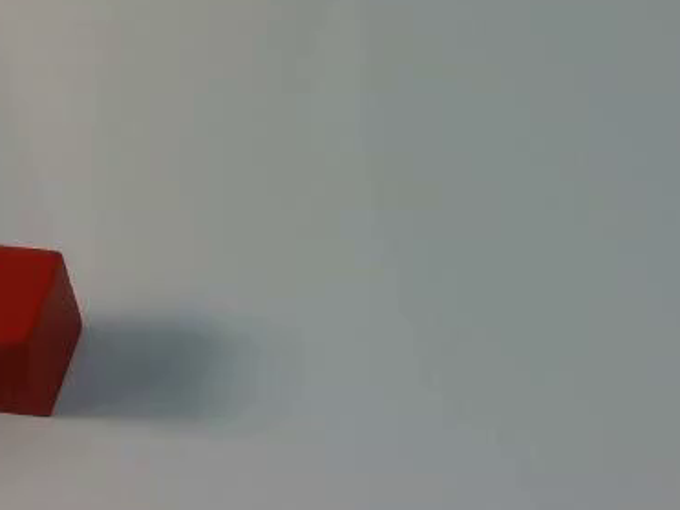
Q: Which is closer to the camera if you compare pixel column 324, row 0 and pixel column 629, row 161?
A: pixel column 629, row 161
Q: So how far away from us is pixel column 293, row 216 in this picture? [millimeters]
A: about 532 millimeters
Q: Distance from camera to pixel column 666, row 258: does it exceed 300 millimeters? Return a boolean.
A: true
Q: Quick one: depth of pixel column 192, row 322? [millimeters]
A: about 489 millimeters
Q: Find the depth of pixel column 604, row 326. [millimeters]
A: about 482 millimeters
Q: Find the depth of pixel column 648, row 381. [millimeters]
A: about 462 millimeters
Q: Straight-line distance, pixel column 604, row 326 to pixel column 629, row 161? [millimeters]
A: about 109 millimeters
